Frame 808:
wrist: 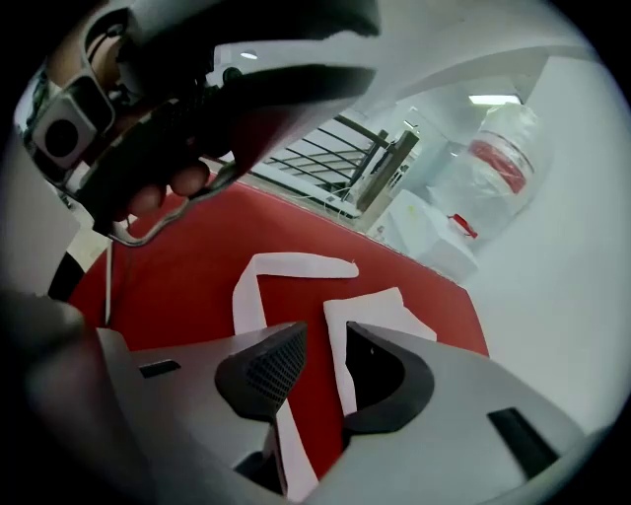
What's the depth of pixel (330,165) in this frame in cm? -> 181.8 cm
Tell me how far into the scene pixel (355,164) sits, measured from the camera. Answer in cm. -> 170.3 cm
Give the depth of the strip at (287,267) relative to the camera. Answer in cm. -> 15.0 cm
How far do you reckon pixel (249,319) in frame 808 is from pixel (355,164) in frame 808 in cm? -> 202.3 cm
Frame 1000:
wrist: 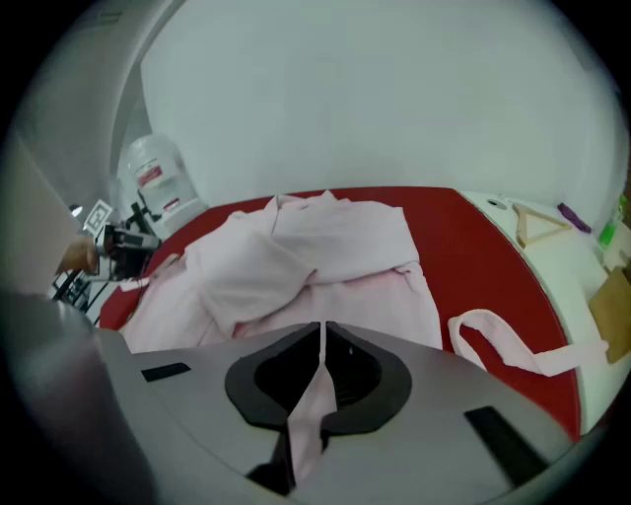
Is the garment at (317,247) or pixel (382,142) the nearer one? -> The garment at (317,247)
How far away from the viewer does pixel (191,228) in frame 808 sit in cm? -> 13.3 cm
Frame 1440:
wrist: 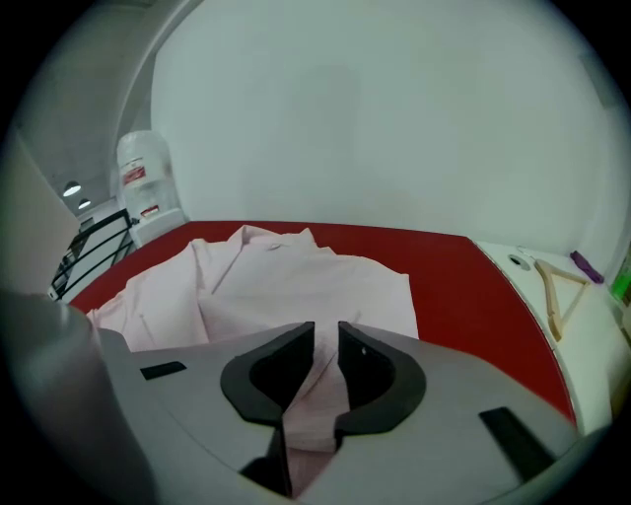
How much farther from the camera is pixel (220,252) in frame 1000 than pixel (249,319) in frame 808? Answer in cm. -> 18.3 cm
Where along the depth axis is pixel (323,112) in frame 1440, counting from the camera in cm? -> 28.7 cm
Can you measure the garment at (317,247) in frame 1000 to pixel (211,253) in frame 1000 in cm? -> 24.4 cm
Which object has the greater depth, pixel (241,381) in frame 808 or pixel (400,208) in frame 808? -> Pixel (400,208) in frame 808
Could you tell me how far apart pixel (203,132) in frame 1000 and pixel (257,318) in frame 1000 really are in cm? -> 85.7 cm
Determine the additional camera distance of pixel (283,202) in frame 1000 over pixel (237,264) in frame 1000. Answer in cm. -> 19.6 cm
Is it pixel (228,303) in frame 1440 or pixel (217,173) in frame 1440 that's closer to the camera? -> Pixel (228,303) in frame 1440
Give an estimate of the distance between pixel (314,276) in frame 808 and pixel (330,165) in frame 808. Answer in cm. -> 202.5 cm
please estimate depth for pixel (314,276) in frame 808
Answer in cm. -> 16.4 cm
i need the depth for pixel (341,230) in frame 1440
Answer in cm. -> 37.0 cm
